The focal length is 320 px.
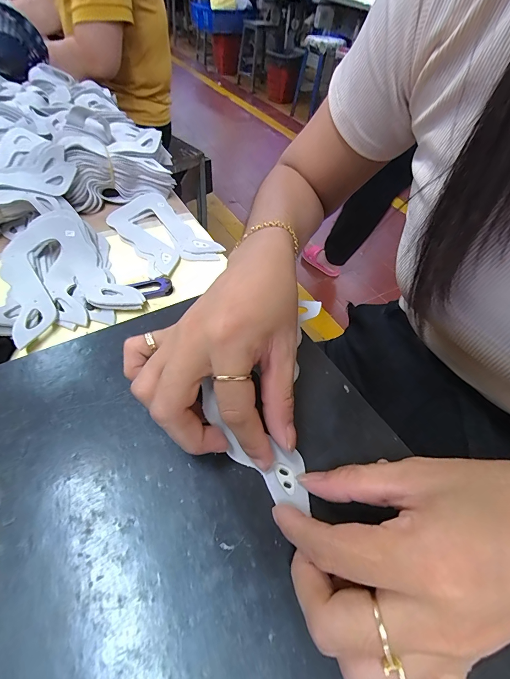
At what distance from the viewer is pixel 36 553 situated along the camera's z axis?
15.5 cm

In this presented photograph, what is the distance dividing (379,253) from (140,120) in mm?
1119

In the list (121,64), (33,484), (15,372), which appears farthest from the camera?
(121,64)

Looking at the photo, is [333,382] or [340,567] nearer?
[340,567]

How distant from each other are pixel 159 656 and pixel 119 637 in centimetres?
1.9

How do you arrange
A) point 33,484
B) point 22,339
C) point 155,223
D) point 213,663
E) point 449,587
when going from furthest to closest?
point 155,223
point 22,339
point 33,484
point 213,663
point 449,587

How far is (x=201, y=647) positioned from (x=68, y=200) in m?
0.402

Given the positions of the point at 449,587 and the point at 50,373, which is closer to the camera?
the point at 449,587

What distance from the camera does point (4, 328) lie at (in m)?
0.238

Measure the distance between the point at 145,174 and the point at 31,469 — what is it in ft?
1.119

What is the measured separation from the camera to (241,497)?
178 mm

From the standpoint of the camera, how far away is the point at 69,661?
0.133 meters

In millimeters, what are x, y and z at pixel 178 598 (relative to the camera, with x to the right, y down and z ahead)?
(-35, 120, 149)

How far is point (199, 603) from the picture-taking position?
14.9 centimetres

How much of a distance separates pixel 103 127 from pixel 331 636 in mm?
516

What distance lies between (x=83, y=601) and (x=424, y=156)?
1.075ft

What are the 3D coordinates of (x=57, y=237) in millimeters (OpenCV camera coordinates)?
(-186, -96, 302)

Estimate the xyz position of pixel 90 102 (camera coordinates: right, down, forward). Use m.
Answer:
(-0.231, -0.333, 0.453)

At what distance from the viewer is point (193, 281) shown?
0.347 metres

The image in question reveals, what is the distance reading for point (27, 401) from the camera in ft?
0.657

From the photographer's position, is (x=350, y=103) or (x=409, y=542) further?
(x=350, y=103)

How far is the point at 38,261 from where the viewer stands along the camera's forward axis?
302 mm

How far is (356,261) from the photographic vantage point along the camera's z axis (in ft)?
5.031
